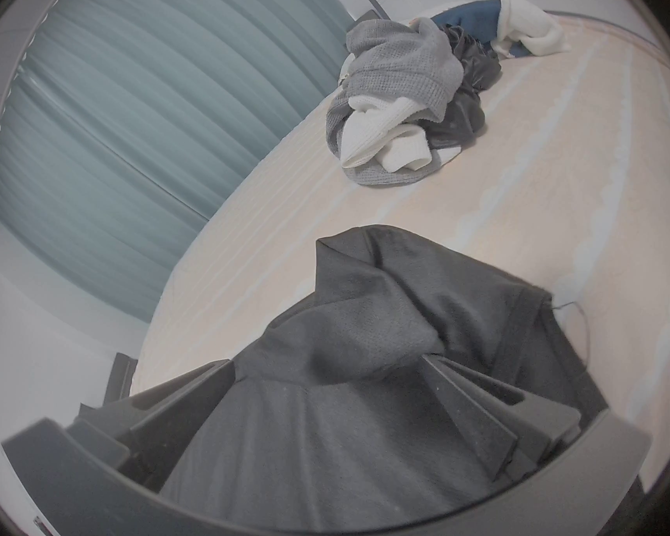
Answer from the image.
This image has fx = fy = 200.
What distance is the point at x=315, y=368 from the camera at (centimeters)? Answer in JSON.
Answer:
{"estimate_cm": 12.9}
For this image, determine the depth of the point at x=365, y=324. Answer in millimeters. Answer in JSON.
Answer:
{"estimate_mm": 123}
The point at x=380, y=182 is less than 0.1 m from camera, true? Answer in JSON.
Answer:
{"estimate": false}
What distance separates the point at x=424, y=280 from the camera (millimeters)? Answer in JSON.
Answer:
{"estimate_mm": 120}
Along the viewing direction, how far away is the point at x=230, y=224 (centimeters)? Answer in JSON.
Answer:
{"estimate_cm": 57.2}
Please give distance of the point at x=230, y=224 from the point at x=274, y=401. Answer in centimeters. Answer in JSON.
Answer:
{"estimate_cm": 56.7}
